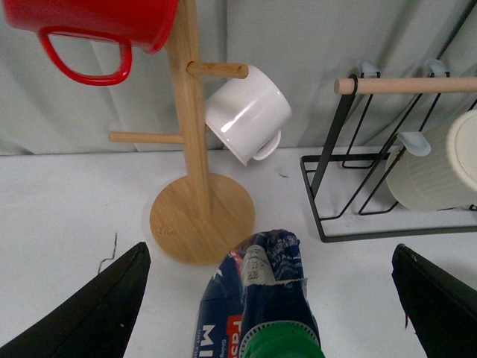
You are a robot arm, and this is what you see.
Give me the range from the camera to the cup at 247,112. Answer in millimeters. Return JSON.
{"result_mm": 251}
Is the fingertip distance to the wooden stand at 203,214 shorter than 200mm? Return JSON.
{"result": false}
